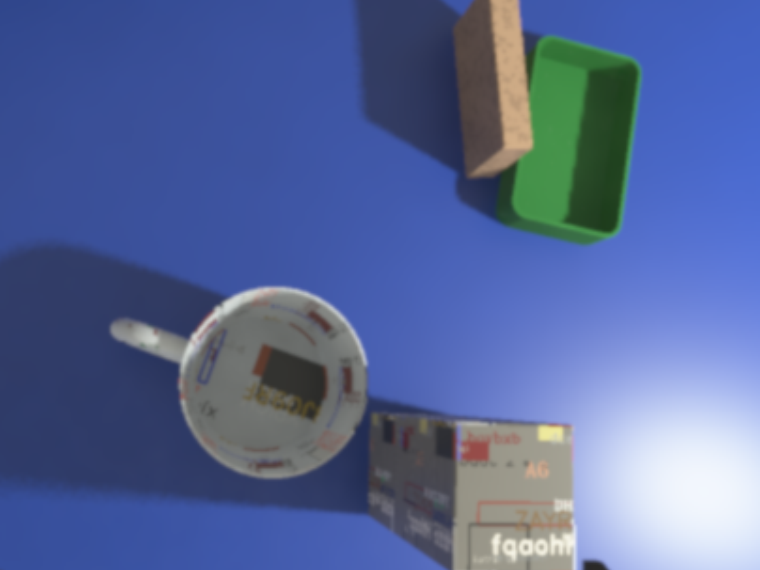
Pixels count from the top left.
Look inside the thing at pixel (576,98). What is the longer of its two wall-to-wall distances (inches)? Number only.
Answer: 4.3
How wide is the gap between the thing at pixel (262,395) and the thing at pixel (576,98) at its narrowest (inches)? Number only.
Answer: 5.1
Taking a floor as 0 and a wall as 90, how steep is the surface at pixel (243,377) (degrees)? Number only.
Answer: 0
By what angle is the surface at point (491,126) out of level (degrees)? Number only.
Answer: 89
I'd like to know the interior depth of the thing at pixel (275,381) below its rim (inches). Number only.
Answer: 3.2
